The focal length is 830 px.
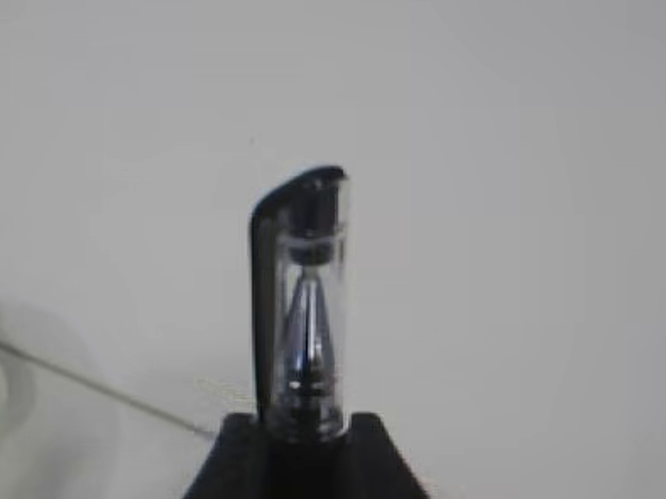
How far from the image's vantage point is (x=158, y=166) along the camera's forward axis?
0.53 meters

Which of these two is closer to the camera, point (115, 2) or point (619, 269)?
point (619, 269)

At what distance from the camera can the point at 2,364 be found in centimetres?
41.9

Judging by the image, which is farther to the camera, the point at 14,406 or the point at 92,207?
the point at 92,207

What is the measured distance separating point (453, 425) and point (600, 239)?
0.17 metres

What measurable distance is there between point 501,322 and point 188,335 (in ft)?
0.55

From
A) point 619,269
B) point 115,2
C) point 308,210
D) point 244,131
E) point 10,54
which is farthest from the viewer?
point 115,2

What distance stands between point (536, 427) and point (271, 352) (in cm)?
32.5

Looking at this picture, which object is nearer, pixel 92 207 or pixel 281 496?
pixel 281 496

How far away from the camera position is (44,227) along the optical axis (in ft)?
1.60

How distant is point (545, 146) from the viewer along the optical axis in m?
0.56

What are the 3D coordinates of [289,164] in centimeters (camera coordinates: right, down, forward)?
(-2.8, -5.5, 54.0)

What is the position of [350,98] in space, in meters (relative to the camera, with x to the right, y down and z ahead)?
(0.013, -0.107, 0.594)

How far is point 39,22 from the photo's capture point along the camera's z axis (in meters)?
0.65

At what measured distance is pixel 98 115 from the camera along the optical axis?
568 millimetres

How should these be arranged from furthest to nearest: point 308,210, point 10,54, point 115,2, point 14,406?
point 115,2 > point 10,54 > point 14,406 > point 308,210

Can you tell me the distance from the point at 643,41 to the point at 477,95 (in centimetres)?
15.8

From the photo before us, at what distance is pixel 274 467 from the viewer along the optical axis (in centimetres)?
10.5

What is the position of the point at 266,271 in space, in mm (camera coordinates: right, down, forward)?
(-8, 3, 105)

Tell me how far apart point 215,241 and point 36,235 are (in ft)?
0.34

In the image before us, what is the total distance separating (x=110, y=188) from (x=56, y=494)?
21.1cm

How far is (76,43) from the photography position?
63.2cm

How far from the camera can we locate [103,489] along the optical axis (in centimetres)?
37.0
